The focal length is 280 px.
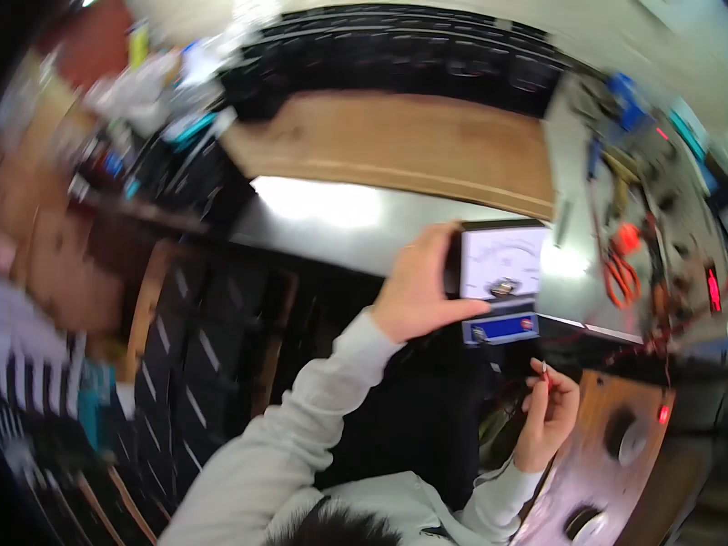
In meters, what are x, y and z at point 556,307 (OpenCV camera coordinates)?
(0.238, 0.043, 0.286)

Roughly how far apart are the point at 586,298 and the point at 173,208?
668 mm

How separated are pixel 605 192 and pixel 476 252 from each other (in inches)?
13.44

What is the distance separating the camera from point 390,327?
25.7 centimetres

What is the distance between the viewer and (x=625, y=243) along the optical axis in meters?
0.276

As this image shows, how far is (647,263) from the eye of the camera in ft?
0.951

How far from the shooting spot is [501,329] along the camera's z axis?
0.279 meters

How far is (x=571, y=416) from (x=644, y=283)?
0.289 meters

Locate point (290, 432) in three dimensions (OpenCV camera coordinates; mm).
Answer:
(-91, 186, 282)

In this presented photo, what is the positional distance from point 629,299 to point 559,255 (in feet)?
0.491

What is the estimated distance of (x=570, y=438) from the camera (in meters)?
0.326

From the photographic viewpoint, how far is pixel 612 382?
0.331 meters

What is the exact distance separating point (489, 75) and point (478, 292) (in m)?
0.403

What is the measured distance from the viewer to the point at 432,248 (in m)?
0.271

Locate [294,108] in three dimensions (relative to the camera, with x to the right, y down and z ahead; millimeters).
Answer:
(-136, -307, 446)

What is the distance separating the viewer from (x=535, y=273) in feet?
0.871

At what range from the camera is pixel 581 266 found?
299 mm

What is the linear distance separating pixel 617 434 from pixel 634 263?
0.336m
